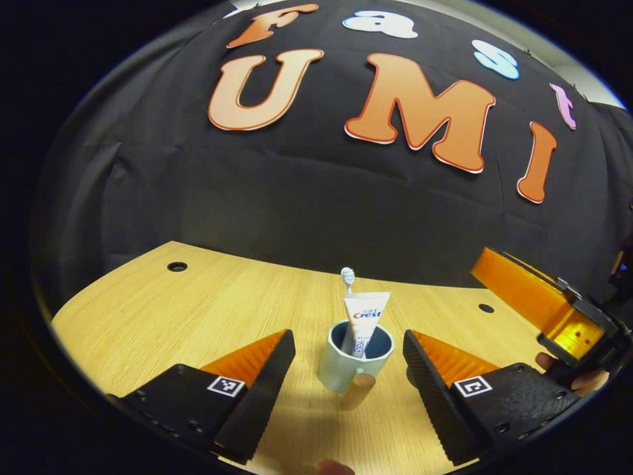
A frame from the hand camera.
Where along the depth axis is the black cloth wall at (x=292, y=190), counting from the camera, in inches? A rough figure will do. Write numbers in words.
Twenty-one inches
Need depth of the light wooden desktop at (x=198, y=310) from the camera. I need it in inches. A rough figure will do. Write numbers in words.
Fourteen inches
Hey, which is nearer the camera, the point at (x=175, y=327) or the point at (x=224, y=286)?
The point at (x=175, y=327)
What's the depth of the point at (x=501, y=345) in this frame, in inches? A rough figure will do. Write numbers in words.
Eleven inches
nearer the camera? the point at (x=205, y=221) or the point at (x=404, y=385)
The point at (x=404, y=385)
